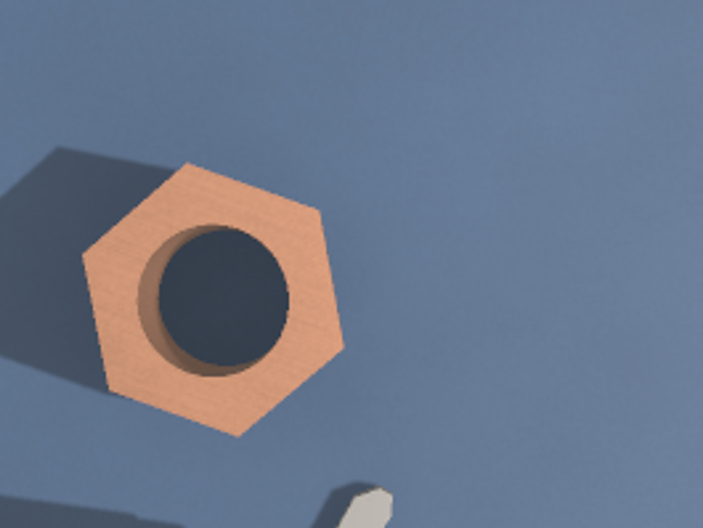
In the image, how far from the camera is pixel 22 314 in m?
0.157

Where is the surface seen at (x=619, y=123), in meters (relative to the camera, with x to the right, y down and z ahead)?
(0.039, -0.020, 0.158)

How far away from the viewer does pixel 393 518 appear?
0.157 meters

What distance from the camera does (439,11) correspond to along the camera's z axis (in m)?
0.158

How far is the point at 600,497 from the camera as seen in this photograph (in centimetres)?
15.8

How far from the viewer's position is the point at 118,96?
0.157 meters

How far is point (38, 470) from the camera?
0.157 m

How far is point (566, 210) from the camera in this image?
6.23 inches

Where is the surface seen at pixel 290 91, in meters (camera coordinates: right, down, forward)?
(-0.009, -0.025, 0.158)

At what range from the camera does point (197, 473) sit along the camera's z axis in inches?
6.18
